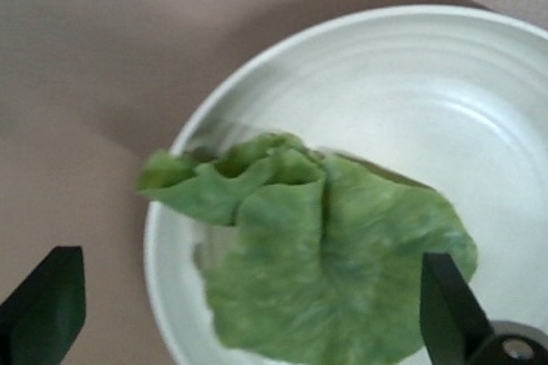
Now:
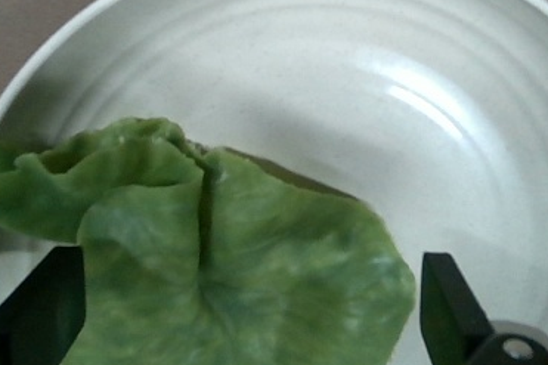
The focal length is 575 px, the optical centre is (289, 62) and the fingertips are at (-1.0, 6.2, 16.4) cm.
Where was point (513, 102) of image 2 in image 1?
out of view
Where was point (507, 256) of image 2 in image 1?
out of view
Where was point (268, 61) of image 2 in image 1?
[368, 89]
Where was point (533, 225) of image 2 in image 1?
out of view
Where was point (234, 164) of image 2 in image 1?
[345, 166]
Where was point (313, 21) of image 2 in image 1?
[402, 60]
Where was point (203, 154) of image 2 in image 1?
[322, 159]
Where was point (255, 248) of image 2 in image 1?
[360, 227]
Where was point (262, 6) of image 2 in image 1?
[364, 50]
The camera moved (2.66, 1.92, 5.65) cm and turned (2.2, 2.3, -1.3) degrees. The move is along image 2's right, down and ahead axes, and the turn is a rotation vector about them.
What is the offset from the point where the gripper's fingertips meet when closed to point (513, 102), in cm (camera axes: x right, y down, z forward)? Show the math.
Same point in image 1: out of view, so can't triangulate
Depth ≈ 16.3 cm
Right of the camera = (x − centre x) × depth / focal length = (513 − 289) × 16.3 / 575 = 6.3 cm
Down from the camera = (y − centre y) × depth / focal length = (102 − 62) × 16.3 / 575 = 1.1 cm
From the fingertips = (right, down, depth) − fingertips = (6.3, 1.1, 16.3) − (-1.0, 6.2, 16.4) = (7.3, -5.1, -0.1) cm
Would closing now pinch that exact spot? no
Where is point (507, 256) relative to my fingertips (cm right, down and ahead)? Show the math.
Same point in image 1: out of view, so can't triangulate
Depth ≈ 17.6 cm
Right of the camera = (x − centre x) × depth / focal length = (507 − 289) × 17.6 / 575 = 6.7 cm
Down from the camera = (y − centre y) × depth / focal length = (256 − 62) × 17.6 / 575 = 5.9 cm
From the fingertips = (right, down, depth) − fingertips = (6.7, 5.9, 17.6) − (-1.0, 6.2, 16.4) = (7.7, -0.3, 1.2) cm
Would closing now pinch that exact spot? no
